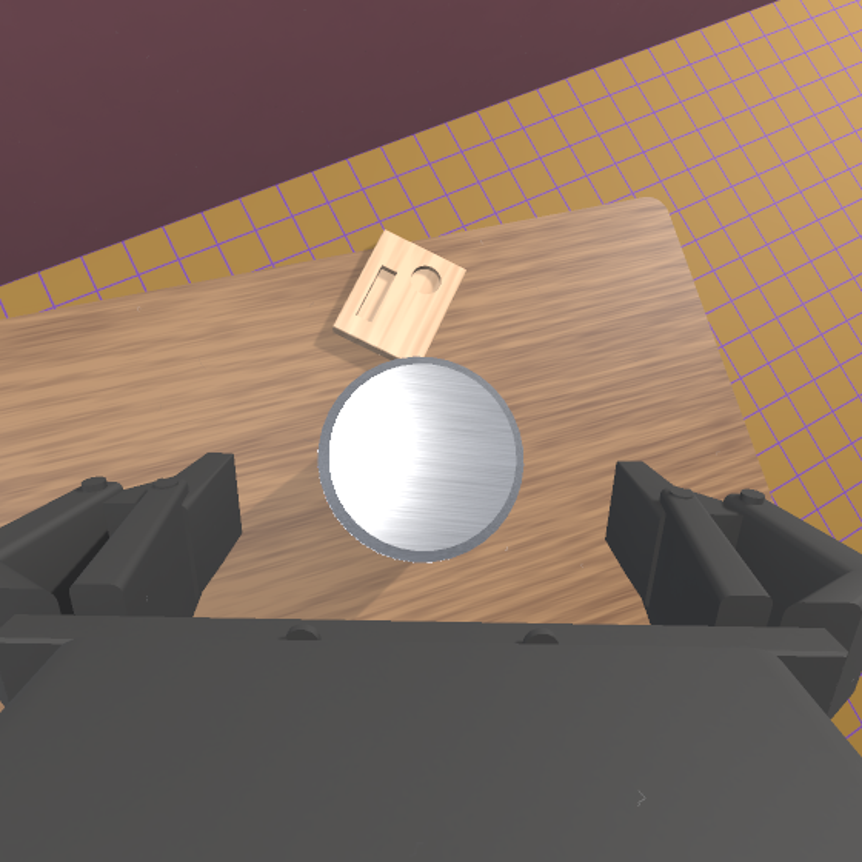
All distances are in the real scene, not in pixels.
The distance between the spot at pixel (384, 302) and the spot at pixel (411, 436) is 5.4 inches.
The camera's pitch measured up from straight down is 13 degrees.
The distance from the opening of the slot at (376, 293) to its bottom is 0.2 inches.
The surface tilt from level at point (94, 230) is 90 degrees.
